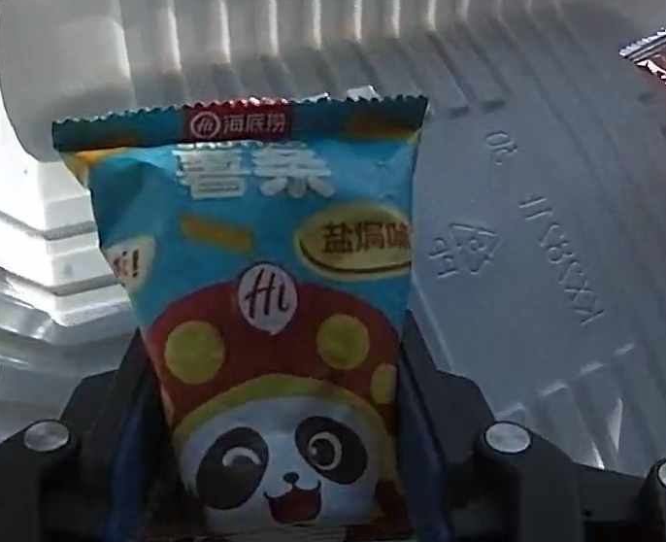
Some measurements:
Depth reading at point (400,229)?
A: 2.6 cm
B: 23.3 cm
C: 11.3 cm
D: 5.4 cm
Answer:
C
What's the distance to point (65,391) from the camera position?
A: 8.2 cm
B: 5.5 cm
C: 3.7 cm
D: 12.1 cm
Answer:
D
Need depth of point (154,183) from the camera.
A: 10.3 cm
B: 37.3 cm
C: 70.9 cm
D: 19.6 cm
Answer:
A
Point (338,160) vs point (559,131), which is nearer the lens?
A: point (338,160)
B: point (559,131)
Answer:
A
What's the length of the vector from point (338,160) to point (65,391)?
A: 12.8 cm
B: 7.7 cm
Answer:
B
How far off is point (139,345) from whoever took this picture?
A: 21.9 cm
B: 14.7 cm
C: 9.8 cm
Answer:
C
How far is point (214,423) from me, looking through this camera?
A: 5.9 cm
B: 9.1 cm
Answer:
B
